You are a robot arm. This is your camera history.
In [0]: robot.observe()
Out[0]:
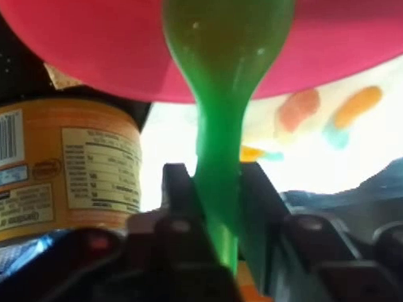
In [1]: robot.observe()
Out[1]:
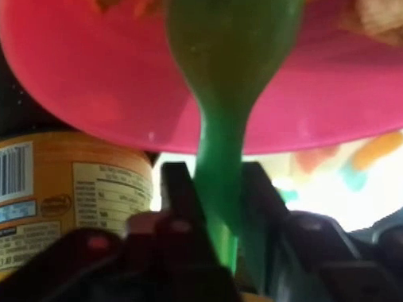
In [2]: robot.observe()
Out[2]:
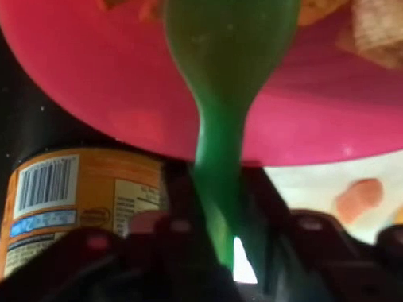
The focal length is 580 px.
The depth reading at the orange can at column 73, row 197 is 22.2 cm.
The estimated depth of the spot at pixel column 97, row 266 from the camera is 11.0 cm.
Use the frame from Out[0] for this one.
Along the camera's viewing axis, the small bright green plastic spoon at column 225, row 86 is 14.1 cm out.
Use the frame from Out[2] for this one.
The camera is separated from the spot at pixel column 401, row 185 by 26.9 cm.
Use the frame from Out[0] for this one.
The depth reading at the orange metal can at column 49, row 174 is 21.8 cm.
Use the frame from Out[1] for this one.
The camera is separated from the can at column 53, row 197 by 21.3 cm.
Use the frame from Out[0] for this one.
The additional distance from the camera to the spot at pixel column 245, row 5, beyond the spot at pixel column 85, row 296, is 2.5 cm.
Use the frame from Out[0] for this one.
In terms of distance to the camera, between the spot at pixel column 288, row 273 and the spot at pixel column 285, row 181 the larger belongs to the spot at pixel column 285, row 181.
